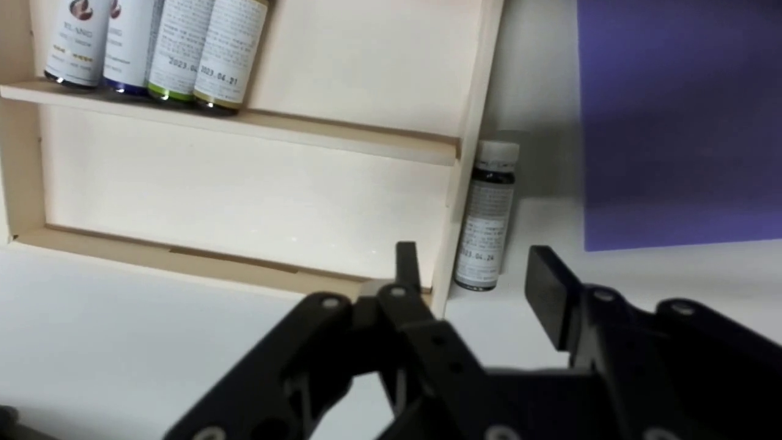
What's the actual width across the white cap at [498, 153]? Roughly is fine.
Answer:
2cm
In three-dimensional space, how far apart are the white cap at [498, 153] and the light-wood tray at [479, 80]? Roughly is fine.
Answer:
4cm
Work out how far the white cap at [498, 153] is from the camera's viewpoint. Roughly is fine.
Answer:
22cm
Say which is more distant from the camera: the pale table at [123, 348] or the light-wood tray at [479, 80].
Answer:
the pale table
